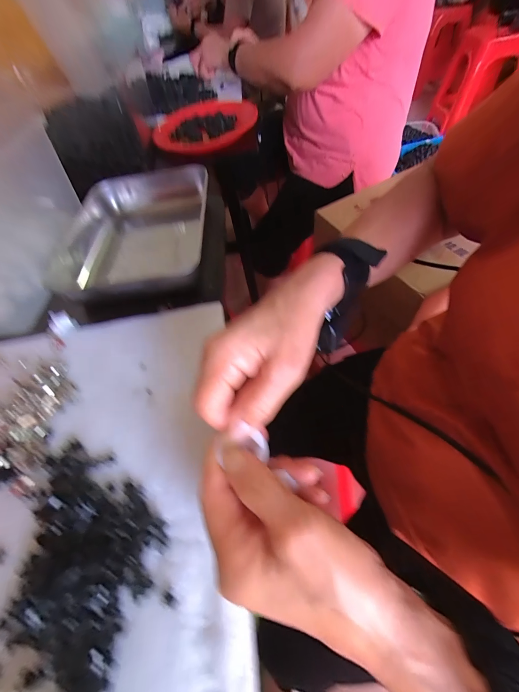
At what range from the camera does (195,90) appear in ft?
2.83

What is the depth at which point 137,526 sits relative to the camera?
8.08 inches

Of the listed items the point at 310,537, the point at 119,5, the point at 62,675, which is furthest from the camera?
the point at 119,5

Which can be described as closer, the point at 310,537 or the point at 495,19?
the point at 310,537

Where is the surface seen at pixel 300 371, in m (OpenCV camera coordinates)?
(0.026, 0.016, 0.173)

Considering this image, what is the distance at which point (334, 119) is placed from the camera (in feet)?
2.33

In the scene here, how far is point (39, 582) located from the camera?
0.605 feet

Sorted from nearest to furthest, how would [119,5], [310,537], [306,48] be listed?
1. [310,537]
2. [306,48]
3. [119,5]

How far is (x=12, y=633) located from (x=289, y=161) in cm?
105.1

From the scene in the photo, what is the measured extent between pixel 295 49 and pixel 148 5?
3.319 ft

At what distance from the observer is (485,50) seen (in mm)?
1542

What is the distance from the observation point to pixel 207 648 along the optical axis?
17.2cm

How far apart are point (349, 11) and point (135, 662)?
3.310 feet

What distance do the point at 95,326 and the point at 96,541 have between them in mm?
221

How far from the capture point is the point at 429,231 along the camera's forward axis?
26.5 centimetres

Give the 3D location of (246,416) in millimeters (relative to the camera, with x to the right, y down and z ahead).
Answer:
(-9, 45, 172)

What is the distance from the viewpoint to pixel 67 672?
168 millimetres

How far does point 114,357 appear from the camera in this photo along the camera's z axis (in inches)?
11.48

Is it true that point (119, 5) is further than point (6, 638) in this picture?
Yes

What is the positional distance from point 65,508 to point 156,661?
12.2 centimetres

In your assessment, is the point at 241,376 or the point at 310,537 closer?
the point at 310,537

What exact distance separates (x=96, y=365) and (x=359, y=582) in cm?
29.1

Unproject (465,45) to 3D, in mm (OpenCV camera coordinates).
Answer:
(1329, -1939, 1737)
